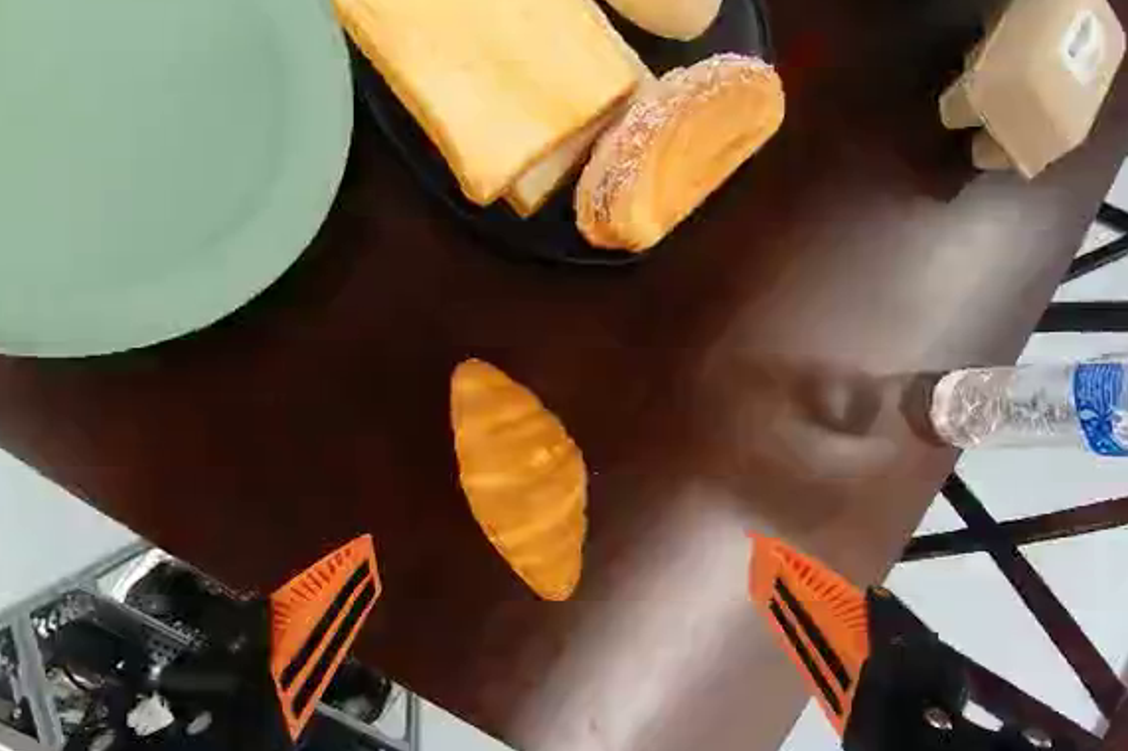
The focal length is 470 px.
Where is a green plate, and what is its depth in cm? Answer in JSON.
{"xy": [109, 135], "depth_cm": 21.6}
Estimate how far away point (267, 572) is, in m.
0.252
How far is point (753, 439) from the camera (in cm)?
33.2
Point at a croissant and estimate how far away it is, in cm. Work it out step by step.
Position in the image: (520, 481)
Edges: (453, 373), (581, 565)
Span in the image = √((581 − 453)² + (565 − 373)²) = 231 px
Actual span ≈ 12.9 cm
Depth = focal length × actual span ÷ span in the image = 470 × 12.9 ÷ 231 = 26.2 cm
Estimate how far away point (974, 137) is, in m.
0.368
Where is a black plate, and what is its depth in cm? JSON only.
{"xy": [483, 218], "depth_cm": 26.1}
